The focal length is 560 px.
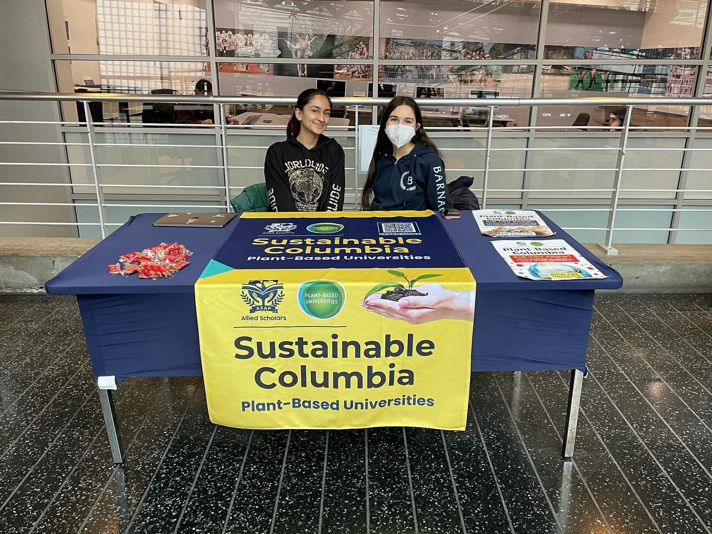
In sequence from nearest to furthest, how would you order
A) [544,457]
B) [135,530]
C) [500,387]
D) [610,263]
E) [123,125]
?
[135,530]
[544,457]
[500,387]
[610,263]
[123,125]

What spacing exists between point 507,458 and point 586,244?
2.50 metres

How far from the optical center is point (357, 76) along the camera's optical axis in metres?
5.18

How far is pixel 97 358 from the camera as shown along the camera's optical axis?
202 cm

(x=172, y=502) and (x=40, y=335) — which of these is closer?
(x=172, y=502)

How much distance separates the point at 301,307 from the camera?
6.11 ft

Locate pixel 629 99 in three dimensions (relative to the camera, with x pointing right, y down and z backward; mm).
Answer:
(1750, -1075, -3595)

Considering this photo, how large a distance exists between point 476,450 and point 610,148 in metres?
3.76

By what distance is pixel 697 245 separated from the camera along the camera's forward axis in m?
4.13

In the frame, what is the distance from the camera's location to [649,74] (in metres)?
5.25

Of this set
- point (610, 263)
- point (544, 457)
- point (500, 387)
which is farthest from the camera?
point (610, 263)

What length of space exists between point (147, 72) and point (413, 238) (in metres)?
3.94

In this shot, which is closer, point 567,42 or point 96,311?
point 96,311

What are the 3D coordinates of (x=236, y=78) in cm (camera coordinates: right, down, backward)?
(-110, -174, -512)

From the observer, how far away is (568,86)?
5238 mm

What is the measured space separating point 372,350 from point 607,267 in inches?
35.5

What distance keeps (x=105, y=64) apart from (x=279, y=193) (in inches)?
126

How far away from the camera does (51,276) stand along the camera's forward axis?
152 inches

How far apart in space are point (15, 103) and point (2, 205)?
993mm

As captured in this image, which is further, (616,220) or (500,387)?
(616,220)

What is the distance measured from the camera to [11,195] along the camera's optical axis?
547 cm

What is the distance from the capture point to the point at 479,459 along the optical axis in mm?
2250

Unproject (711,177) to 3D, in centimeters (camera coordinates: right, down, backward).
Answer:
(342, -86, -543)
